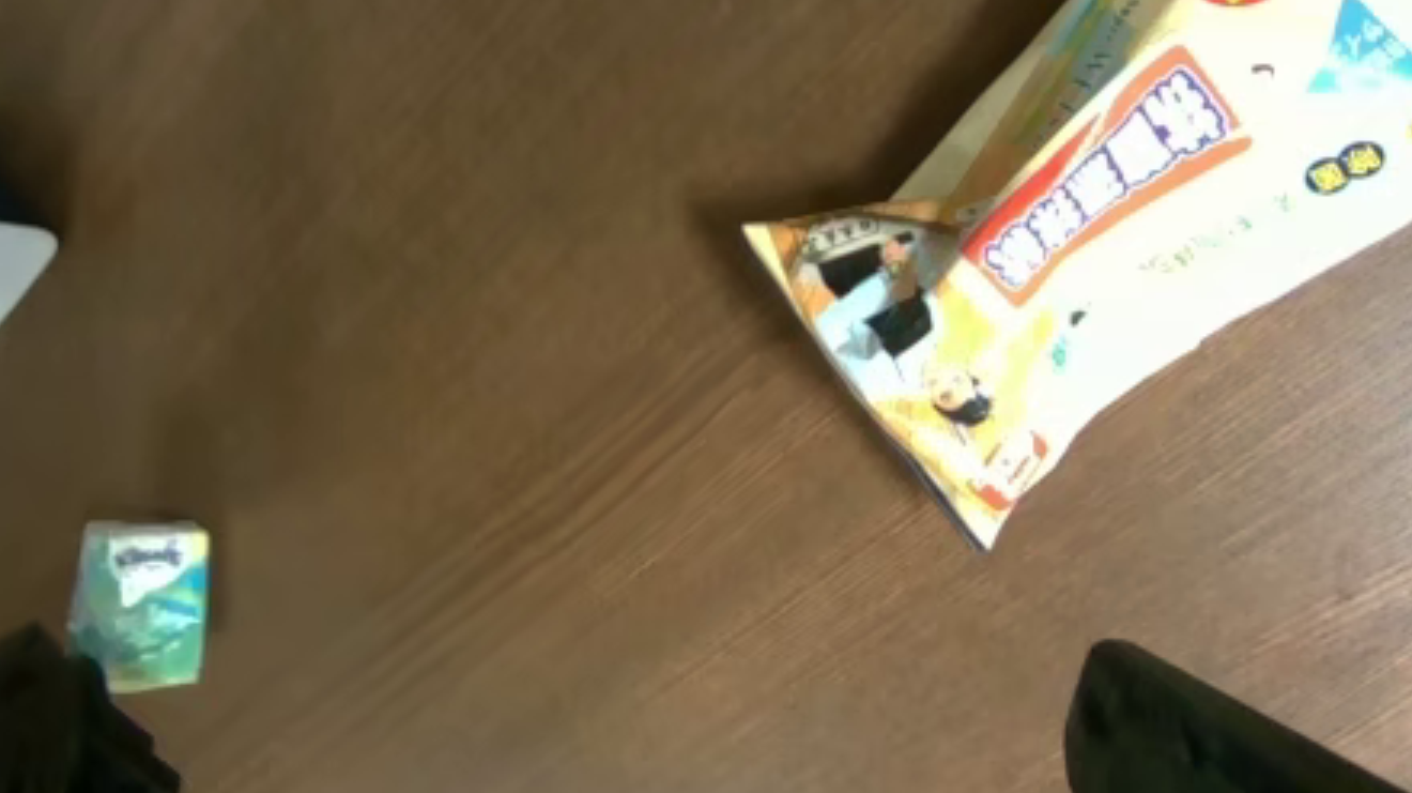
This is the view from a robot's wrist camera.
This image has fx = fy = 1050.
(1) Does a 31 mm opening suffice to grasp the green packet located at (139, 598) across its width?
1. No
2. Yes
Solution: 1
